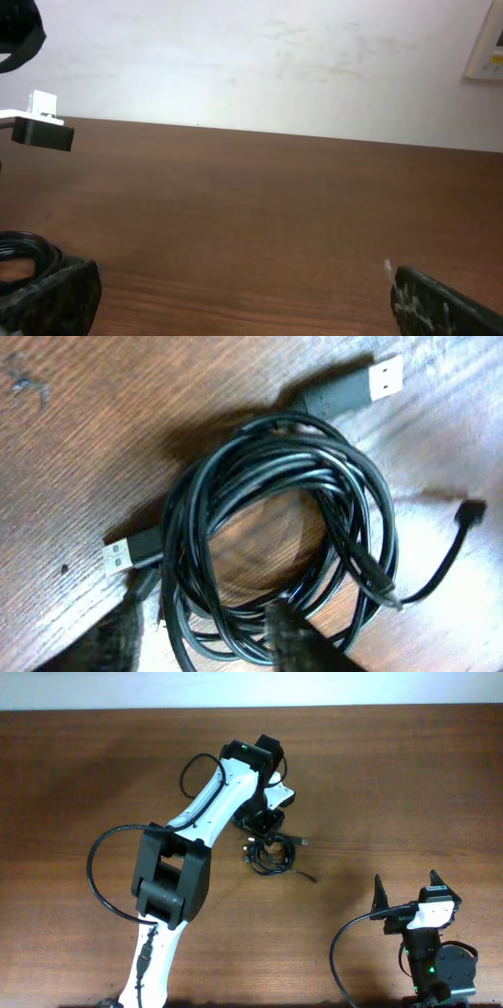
* **EE-frame delta to the USB plug at (x=384, y=378):** 66 mm right, then 65 mm up, then 53 mm forward
* **gripper lateral delta to the small plug at (x=471, y=511):** 139 mm right
* **forward fingertip travel left to the small plug at (x=471, y=511):** 72 mm
